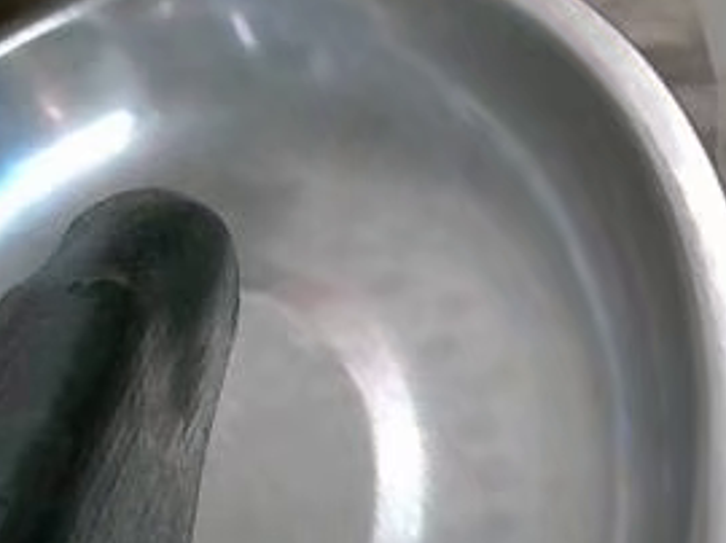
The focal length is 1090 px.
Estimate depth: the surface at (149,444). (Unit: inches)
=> 2.9 inches
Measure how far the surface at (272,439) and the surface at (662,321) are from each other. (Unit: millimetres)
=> 64 millimetres
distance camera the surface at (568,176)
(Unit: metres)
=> 0.142 metres
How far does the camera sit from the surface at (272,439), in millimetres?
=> 159 millimetres
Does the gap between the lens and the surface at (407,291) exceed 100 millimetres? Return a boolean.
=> true
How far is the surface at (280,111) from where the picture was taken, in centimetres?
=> 18.8 centimetres
